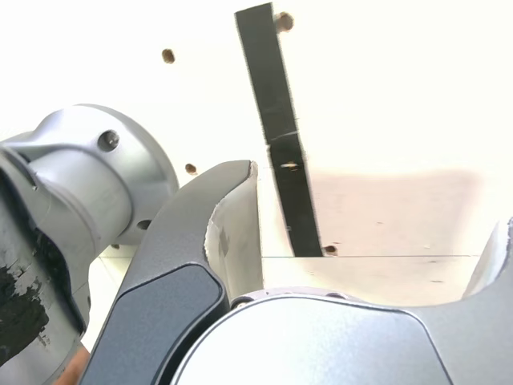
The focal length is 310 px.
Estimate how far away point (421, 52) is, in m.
0.136
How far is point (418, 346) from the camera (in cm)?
5.1
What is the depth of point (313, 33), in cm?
14.2
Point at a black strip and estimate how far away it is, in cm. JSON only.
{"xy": [255, 22], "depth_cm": 14.6}
